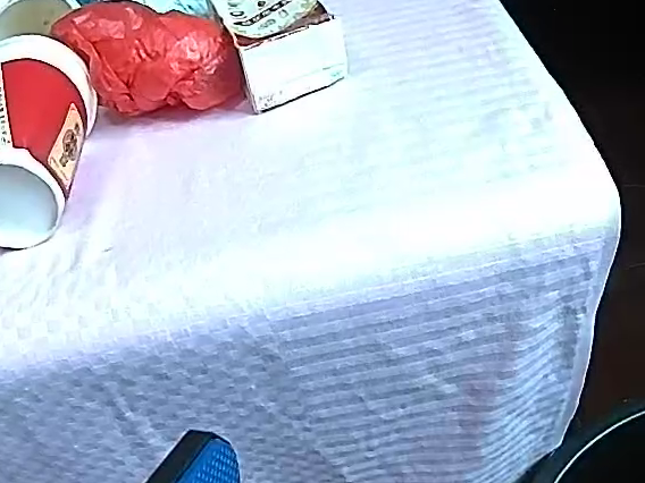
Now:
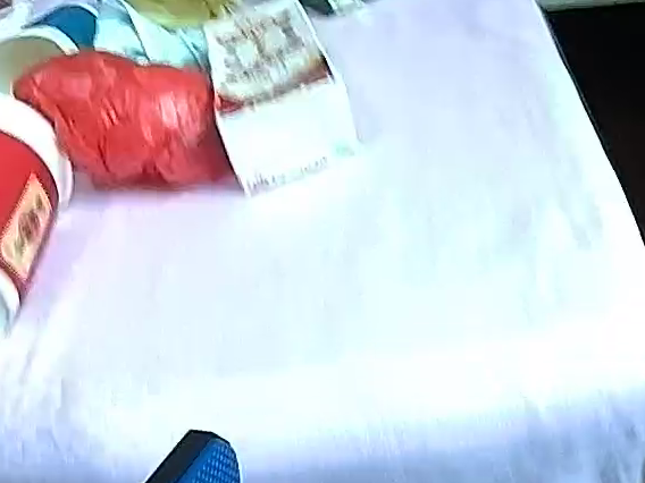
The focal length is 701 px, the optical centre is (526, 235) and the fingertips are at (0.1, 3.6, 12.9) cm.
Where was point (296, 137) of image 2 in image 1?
[301, 67]
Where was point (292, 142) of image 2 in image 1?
[298, 70]
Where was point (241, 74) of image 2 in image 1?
[247, 20]
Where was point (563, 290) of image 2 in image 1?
[532, 164]
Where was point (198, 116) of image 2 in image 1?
[216, 52]
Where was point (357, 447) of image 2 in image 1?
[380, 281]
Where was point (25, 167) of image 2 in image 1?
[67, 94]
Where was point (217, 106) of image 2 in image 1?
[235, 42]
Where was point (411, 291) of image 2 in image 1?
[411, 170]
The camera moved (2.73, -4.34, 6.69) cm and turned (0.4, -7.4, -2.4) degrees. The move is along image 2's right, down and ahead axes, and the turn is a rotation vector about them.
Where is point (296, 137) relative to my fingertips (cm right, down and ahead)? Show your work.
Match in image 1: (301, 67)
Lens distortion: large, but it mostly cancels out here
Corrected for the turn = (301, 67) rotated by (-0.4, 7.4, 2.4) degrees = (404, 70)
Parallax in x = 404 - 296 = 108 px
Pixels from centre = 404 - 526 = -122 px
Depth = (focal length × move right - pixels from centre × move ahead) / parallax = (701 × 2.73 - (-122) × 6.69) / 108 = (1913.73 - (-816.18)) / 108 = 2729.91 / 108 = 25.3 cm
Right of the camera ≈ -8.7 cm
Down from the camera ≈ -3.7 cm
Offset = (right, down, depth) - fingertips = (-8.7, -3.7, 25.3) - (0.1, 3.6, 12.9) = (-8.8, -7.3, 12.4) cm
Is that point where the fingertips would close? no
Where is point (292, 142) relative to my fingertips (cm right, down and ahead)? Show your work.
Match in image 1: (298, 70)
Lens distortion: large, but it mostly cancels out here
Corrected for the turn = (298, 70) rotated by (-0.4, 7.4, 2.4) degrees = (402, 73)
Parallax in x = 402 - 292 = 110 px
Pixels from centre = 402 - 526 = -124 px
Depth = (focal length × move right - pixels from centre × move ahead) / parallax = (701 × 2.73 - (-124) × 6.69) / 110 = (1913.73 - (-829.56)) / 110 = 2743.29 / 110 = 24.9 cm
Right of the camera ≈ -8.7 cm
Down from the camera ≈ -3.5 cm
Offset = (right, down, depth) - fingertips = (-8.7, -3.5, 24.9) - (0.1, 3.6, 12.9) = (-8.8, -7.1, 12.0) cm
Is that point where the fingertips would close? no
